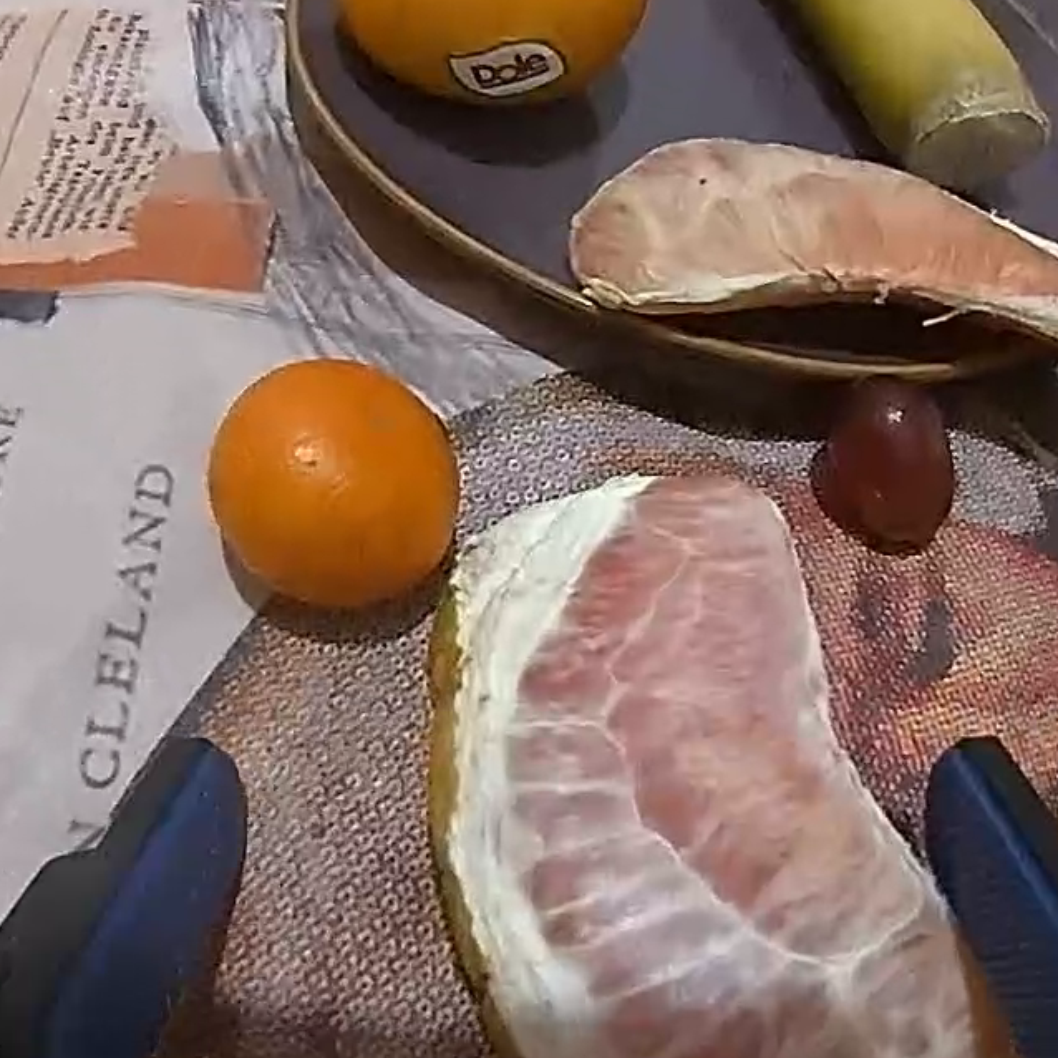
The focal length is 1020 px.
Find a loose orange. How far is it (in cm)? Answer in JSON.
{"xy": [334, 483], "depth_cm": 12.5}
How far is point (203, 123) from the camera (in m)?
0.188
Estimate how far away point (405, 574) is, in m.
0.132
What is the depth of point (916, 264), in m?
0.159
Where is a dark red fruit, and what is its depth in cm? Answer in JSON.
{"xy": [886, 466], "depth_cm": 15.5}
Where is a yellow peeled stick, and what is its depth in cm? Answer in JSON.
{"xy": [894, 22], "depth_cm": 19.8}
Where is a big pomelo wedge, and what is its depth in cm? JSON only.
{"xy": [720, 906], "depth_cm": 9.1}
